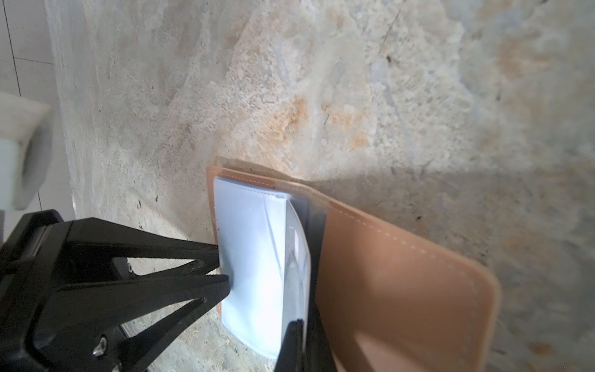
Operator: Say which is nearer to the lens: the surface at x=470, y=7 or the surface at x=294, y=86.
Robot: surface at x=470, y=7
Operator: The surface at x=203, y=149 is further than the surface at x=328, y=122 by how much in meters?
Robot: 0.07
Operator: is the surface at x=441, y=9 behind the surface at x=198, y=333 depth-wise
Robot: No
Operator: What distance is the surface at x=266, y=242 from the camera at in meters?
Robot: 0.14
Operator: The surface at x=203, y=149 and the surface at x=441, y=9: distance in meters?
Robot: 0.16
